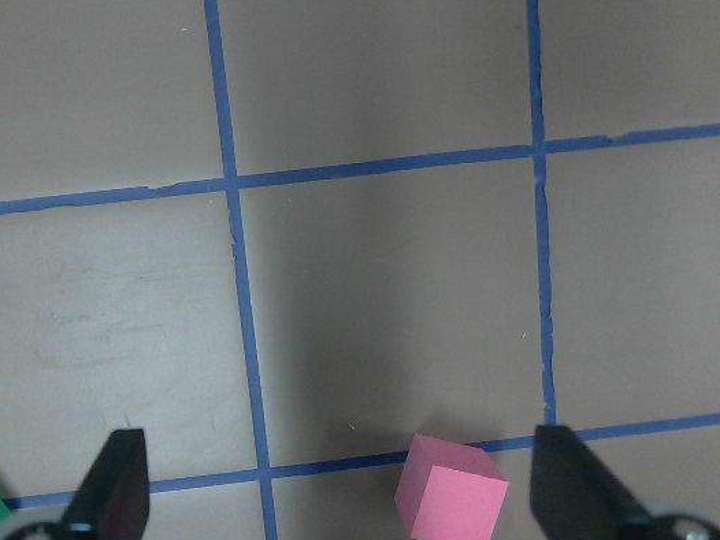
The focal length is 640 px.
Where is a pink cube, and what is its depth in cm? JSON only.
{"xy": [451, 492], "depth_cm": 47.4}
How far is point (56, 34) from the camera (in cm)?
47.1
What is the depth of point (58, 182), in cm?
48.7
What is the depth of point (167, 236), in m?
0.50
